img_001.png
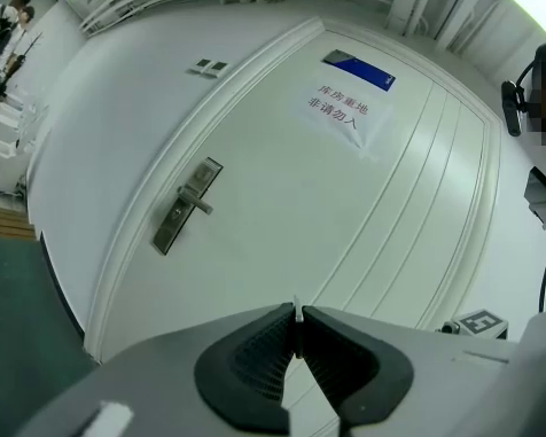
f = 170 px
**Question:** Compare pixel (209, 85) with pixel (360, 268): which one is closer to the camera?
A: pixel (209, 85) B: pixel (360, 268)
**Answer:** B

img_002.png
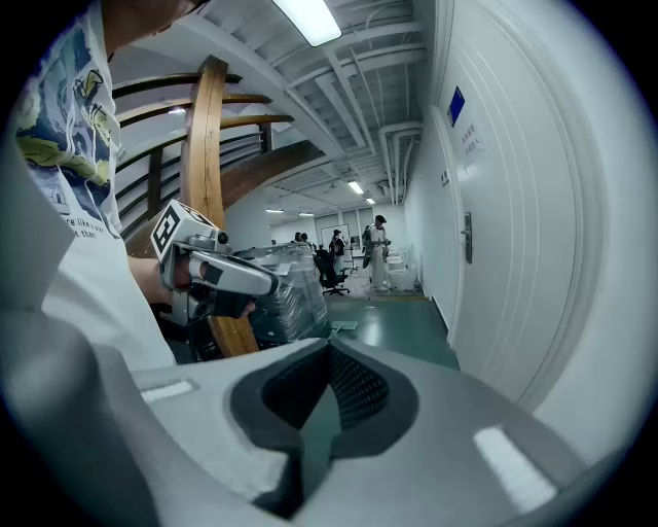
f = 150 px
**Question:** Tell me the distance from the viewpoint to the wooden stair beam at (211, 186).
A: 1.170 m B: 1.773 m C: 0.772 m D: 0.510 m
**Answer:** D

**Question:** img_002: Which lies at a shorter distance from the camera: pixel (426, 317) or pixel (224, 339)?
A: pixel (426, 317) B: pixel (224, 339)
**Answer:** B

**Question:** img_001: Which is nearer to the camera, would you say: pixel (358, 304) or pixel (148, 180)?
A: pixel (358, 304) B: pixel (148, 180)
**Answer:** A

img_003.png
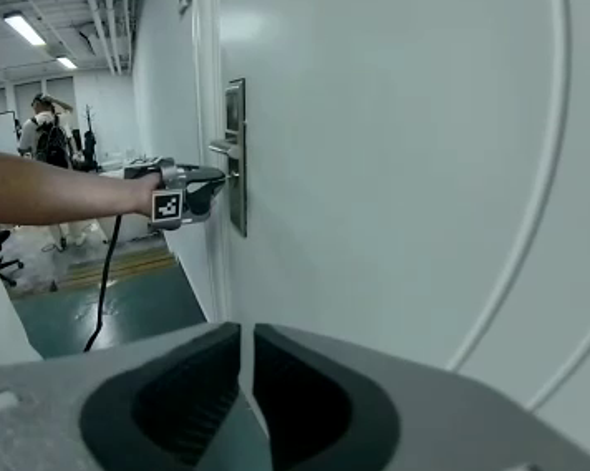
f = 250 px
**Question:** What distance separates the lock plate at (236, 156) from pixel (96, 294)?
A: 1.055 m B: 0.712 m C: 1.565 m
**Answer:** C

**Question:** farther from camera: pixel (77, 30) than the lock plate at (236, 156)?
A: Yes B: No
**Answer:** A

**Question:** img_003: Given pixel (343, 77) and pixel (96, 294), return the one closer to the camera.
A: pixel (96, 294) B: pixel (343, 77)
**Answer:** B

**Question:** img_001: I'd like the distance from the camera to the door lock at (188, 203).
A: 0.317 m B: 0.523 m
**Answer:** B

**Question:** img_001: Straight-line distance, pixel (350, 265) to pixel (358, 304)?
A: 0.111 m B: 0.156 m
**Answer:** A

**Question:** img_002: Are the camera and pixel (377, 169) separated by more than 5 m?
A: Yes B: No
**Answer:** B

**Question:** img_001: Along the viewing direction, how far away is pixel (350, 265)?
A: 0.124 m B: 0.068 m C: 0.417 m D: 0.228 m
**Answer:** C

